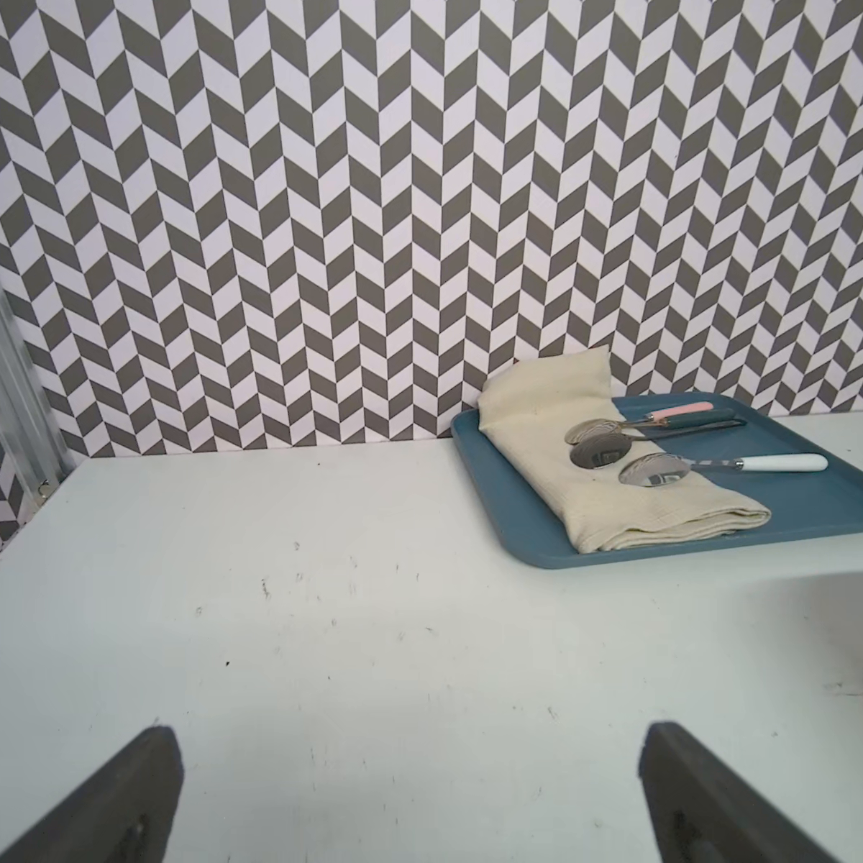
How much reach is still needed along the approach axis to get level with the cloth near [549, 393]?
15.0 inches
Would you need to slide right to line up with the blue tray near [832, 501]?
yes
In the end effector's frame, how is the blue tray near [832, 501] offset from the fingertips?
13.4 inches right, 4.1 inches down, 9.3 inches forward
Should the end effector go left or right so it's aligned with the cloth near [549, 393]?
right
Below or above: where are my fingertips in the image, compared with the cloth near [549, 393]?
below
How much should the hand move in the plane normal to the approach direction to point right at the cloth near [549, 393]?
7.0 inches right, 3.3 inches down
